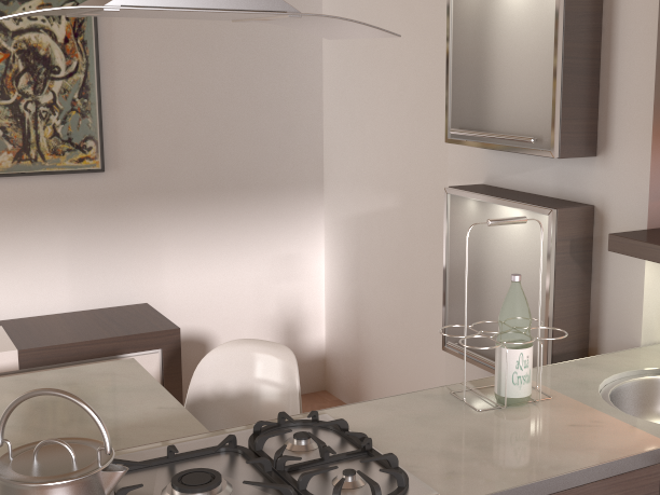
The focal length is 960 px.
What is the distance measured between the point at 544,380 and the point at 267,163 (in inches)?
101

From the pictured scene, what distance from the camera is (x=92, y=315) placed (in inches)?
172

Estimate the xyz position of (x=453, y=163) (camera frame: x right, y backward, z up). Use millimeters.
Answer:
(465, -3569, 317)

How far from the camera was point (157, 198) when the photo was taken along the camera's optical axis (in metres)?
4.57

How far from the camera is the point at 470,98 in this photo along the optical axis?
3.15 metres

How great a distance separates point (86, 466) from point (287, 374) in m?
1.41

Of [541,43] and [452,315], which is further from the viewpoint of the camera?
[452,315]

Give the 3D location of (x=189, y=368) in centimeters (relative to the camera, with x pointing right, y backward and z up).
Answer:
(-69, -478, -59)

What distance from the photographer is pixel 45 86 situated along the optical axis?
4250mm

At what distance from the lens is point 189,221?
465 centimetres

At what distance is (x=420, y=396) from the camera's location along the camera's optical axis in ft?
7.82

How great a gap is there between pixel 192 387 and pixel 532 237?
3.90ft

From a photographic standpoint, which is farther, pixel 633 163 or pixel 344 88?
pixel 344 88

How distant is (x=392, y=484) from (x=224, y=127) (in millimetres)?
3032

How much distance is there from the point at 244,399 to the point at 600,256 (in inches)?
47.5

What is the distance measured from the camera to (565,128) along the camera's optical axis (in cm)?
278

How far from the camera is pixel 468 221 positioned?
323cm

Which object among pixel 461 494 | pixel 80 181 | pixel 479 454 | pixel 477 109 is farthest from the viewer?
pixel 80 181

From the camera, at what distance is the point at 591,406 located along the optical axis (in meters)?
2.29

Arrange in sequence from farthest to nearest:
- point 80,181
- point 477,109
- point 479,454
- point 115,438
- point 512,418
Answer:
1. point 80,181
2. point 477,109
3. point 115,438
4. point 512,418
5. point 479,454

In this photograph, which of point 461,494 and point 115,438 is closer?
point 461,494

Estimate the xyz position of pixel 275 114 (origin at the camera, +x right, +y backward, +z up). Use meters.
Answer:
(-0.27, -4.76, 0.66)

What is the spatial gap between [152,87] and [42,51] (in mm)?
498
